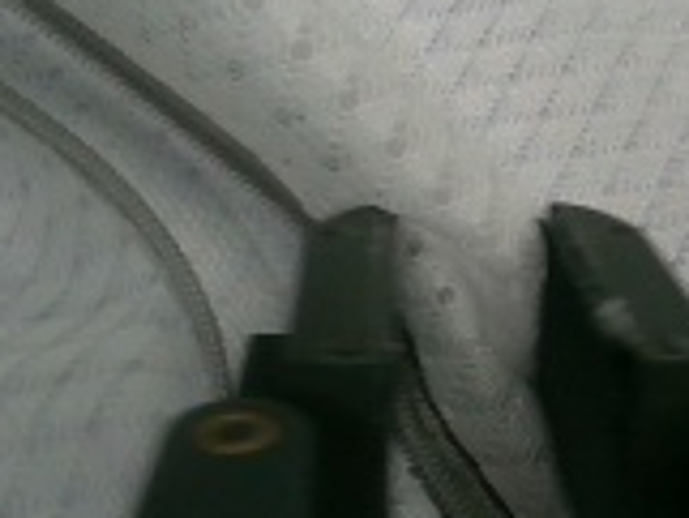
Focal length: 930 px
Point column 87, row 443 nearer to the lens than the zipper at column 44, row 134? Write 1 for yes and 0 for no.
1
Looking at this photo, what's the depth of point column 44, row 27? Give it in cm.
Its depth is about 12.3 cm.
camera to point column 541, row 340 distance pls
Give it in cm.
9.3 cm from the camera.
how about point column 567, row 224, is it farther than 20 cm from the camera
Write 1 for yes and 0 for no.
0
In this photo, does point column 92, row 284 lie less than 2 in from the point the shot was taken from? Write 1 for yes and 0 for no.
0
